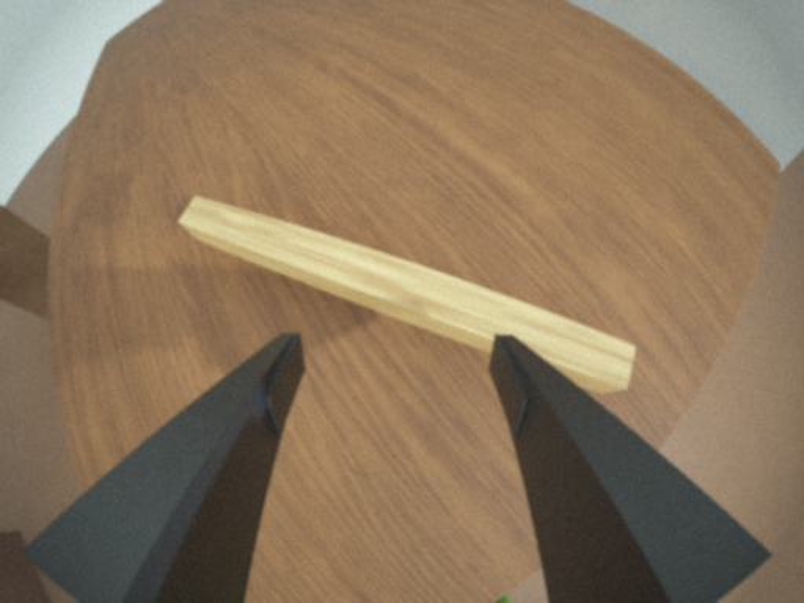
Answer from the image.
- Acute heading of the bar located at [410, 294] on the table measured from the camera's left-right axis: 23 degrees
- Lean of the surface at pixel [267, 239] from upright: 90 degrees
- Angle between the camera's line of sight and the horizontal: 70 degrees
